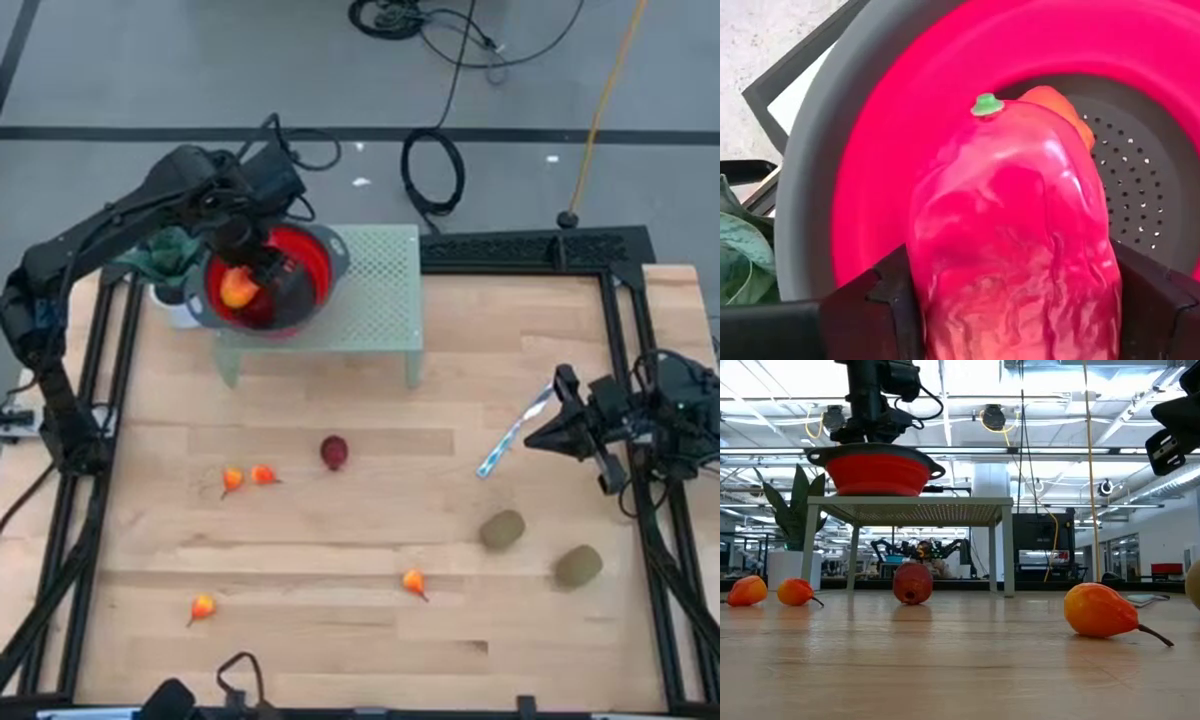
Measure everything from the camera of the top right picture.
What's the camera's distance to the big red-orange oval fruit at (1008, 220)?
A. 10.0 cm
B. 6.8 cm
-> B
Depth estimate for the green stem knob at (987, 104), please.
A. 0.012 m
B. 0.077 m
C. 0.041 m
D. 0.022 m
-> B
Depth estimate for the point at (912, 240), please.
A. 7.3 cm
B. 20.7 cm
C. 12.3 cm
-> A
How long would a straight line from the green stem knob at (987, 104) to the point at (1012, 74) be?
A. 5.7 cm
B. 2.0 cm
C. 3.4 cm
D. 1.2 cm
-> A
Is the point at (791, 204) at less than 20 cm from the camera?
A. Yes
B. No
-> A
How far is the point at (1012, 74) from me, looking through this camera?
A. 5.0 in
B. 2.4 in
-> A
